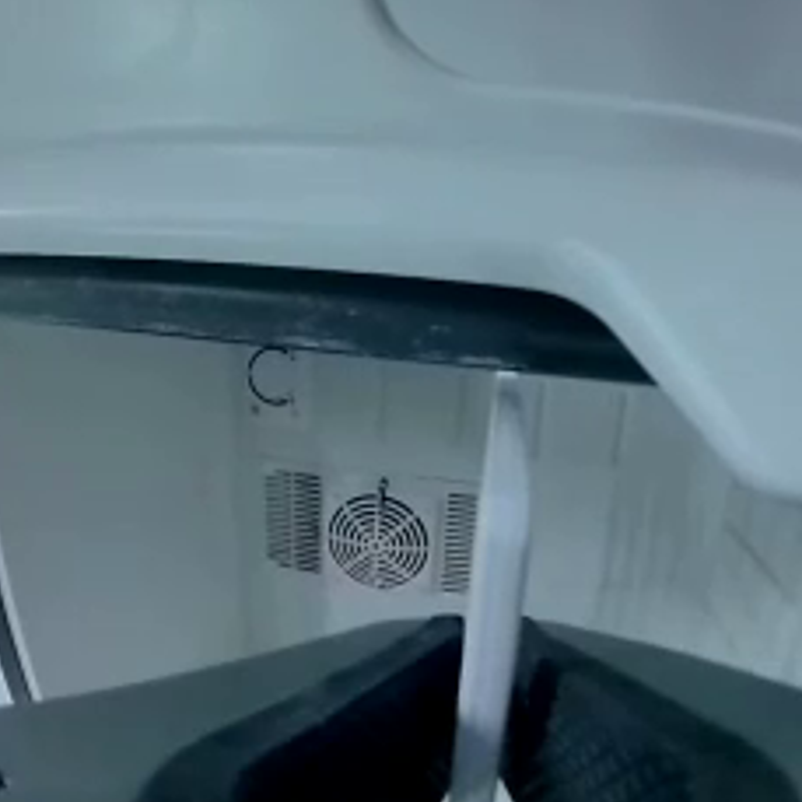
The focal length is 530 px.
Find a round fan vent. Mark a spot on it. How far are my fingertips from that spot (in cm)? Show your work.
Where the fingertips would meet: pixel (443, 620), depth ≈ 10.7 cm
Round fan vent: pixel (379, 530), depth ≈ 39.3 cm
Ahead = object depth - fingertip depth = 39.3 - 10.7 = 28.6 cm
Right of the fingertips ≈ -6.7 cm
Down from the fingertips ≈ 6.9 cm
Distance = √(ahead² + right² + down²) = √(28.6² + (-6.7)² + 6.9²) = 30.2 cm
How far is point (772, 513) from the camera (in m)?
0.266
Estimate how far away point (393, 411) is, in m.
0.378
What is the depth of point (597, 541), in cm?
37.3
